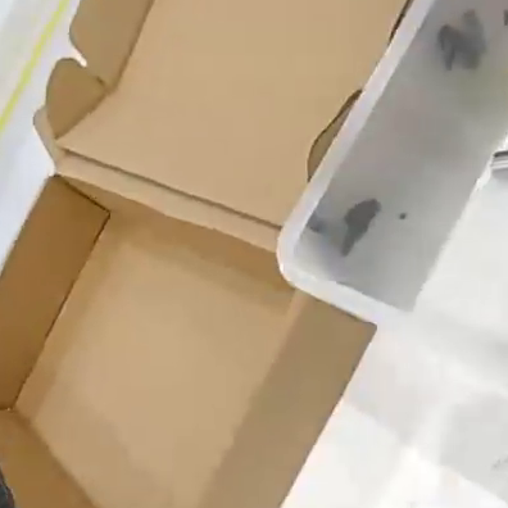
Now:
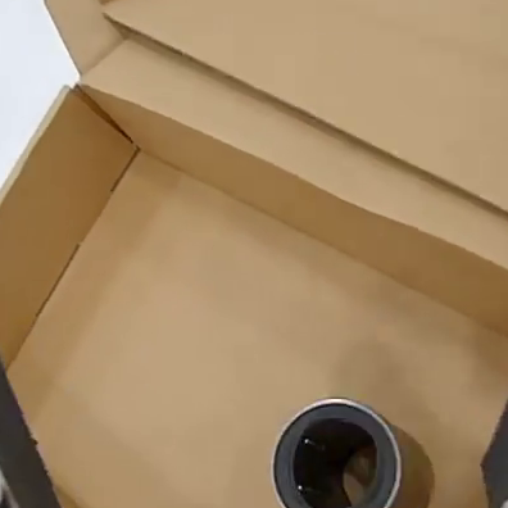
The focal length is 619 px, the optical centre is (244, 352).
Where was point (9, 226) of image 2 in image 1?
[10, 288]
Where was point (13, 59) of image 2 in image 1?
hidden
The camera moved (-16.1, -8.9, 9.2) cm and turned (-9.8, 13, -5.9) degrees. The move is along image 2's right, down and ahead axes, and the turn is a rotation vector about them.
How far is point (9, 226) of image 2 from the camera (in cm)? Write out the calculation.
Match in image 1: (10, 288)
Lens distortion: small
Without the rotation = (10, 288) rotated by (9.8, -13, 5.9) degrees = (-167, 126)
Disparity in x = -167 - 9 = -176 px
Pixels from centre = -167 - 244 = -411 px
Depth = (focal length * move right - pixels from centre * move ahead) / disparity = (619 * (-16.1) - (-411) * 9.2) / (-176) = (-9965.9 - (-3781.2)) / (-176) = -6184.7 / (-176) = 35.1 cm
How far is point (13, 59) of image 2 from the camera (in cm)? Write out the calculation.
Match in image 1: hidden, so can't triangulate
Depth ≈ 147.9 cm
